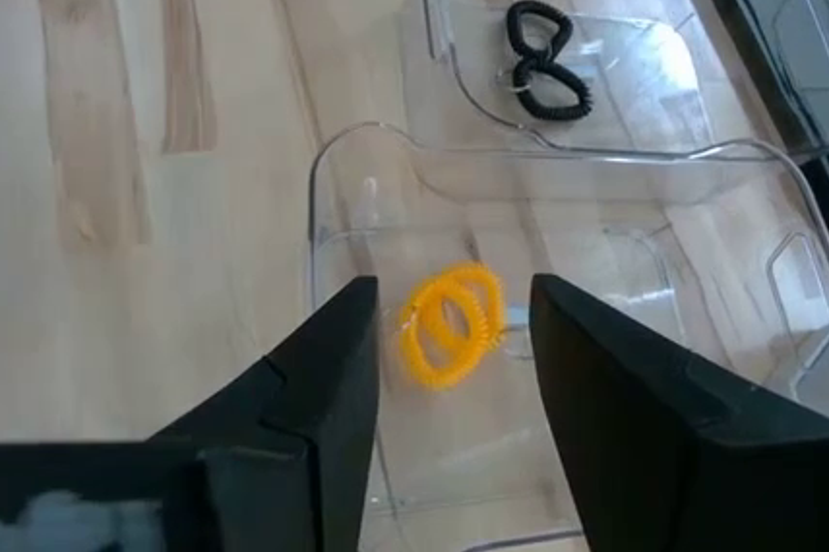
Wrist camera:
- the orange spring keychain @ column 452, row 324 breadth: 2.0 in
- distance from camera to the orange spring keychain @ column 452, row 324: 13.4 in
